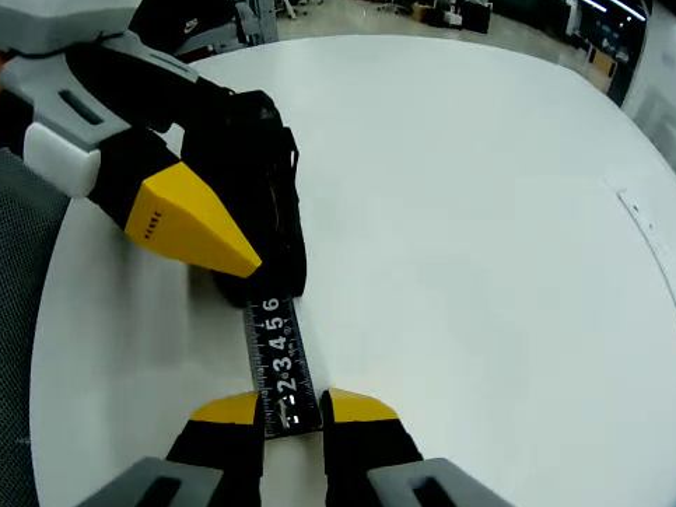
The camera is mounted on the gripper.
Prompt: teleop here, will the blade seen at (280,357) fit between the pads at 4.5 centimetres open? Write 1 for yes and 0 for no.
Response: 1

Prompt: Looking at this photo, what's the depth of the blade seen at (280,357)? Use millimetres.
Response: 122 millimetres

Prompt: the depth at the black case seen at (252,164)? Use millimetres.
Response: 113 millimetres

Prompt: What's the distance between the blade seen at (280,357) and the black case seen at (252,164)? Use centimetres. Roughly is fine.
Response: 8 centimetres

